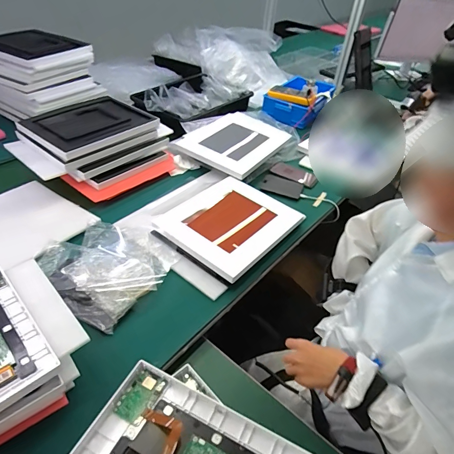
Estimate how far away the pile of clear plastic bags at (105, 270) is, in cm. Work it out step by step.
Edge pixels: (150, 232), (72, 312)
True span across the line of sight: about 24.3 cm
Span in pixels = sqrt((150 - 72)^2 + (312 - 232)^2) = 112 px
Focal length: about 340 px
Distance from the camera = focal length * true span / span in pixels = 340 * 24.3 / 112 = 73.8 cm
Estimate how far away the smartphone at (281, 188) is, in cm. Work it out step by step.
Edge pixels: (261, 181), (301, 193)
True span across the line of sight: about 12.6 cm
Span in pixels = sqrt((301 - 261)^2 + (193 - 181)^2) = 42 px
Distance from the camera = focal length * true span / span in pixels = 340 * 12.6 / 42 = 102.0 cm
